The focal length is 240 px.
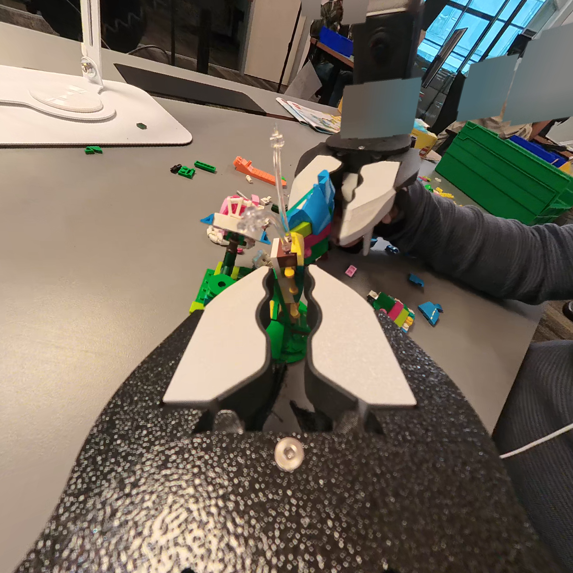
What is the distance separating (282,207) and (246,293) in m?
0.045

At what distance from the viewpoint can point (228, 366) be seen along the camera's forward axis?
0.072 metres

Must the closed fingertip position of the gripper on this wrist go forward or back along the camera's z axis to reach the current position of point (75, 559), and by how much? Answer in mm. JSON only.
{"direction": "back", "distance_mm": 107}

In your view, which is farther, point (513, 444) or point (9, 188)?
point (513, 444)

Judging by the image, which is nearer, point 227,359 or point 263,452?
point 263,452

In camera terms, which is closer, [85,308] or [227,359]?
[227,359]

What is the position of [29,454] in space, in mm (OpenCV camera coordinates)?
(-112, 73, 104)

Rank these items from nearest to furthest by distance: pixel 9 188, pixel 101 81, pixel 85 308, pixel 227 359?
pixel 227 359, pixel 85 308, pixel 9 188, pixel 101 81

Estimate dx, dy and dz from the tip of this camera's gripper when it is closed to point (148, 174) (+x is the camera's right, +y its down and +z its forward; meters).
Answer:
(-0.144, -0.108, 0.107)

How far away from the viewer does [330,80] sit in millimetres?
2350

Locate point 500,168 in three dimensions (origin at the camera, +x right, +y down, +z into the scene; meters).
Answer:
(0.520, -0.287, 0.585)

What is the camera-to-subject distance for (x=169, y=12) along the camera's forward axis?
2955mm

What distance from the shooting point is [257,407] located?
0.075 metres

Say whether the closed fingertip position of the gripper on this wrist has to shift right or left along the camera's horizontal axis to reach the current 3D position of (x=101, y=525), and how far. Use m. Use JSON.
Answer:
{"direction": "left", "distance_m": 0.031}

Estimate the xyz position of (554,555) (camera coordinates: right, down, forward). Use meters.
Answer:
(0.196, 0.196, 0.176)

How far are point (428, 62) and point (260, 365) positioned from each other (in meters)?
6.225

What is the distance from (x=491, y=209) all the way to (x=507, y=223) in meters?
0.423

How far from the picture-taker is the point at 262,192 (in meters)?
0.306

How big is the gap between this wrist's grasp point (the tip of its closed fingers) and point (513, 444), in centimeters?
27.6

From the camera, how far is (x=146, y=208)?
0.219 meters

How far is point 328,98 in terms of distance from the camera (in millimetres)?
2492

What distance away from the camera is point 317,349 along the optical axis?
7.8cm

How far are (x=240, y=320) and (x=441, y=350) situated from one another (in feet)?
0.755

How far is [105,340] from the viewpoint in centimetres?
14.2

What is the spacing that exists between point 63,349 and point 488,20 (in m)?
6.715

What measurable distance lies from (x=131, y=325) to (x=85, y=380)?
0.037 meters

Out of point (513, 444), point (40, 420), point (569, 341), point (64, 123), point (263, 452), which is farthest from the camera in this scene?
point (569, 341)
